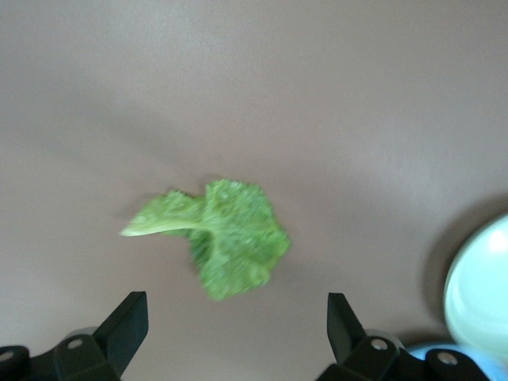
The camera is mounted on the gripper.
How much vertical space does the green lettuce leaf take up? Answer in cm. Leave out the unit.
2.6

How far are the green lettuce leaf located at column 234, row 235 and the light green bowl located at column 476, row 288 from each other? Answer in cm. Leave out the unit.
29.2

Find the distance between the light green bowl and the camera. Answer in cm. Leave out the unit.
35.9

